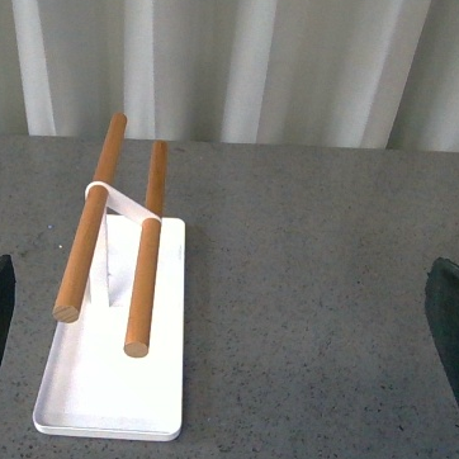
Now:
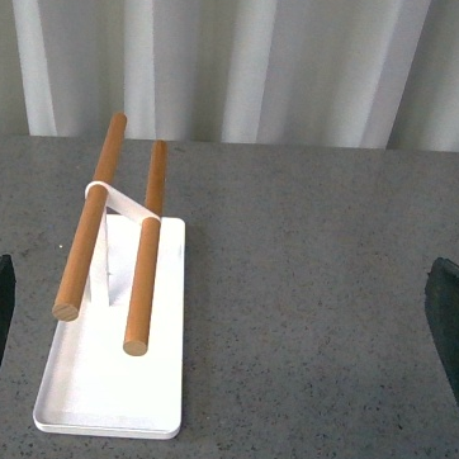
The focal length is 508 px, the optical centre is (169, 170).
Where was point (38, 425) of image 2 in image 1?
[38, 427]
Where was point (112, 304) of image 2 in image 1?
[112, 305]
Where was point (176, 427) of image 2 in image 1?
[177, 429]
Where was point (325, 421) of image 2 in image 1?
[326, 422]
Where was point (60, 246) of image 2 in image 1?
[59, 247]
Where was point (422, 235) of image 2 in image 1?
[423, 235]
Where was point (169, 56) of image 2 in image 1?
[169, 56]
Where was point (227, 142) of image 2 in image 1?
[227, 142]
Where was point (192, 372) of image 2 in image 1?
[192, 373]
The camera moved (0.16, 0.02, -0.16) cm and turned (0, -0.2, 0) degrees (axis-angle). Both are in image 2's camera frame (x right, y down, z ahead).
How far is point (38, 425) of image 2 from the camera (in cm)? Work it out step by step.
Same point in image 1: (38, 427)
Lens distortion: small
With the camera's turn undone = (38, 427) rotated by (0, 0.2, 0) degrees = (40, 427)
Parallax in x = 40 - 38 = 2 px, too small to triangulate
Estimated depth: about 34.6 cm
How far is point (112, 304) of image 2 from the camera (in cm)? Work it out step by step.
Same point in image 1: (112, 305)
Lens distortion: small
With the camera's turn undone = (112, 305) rotated by (0, 0.2, 0) degrees = (114, 305)
Parallax in x = 114 - 112 = 2 px, too small to triangulate
Estimated depth: about 44.7 cm
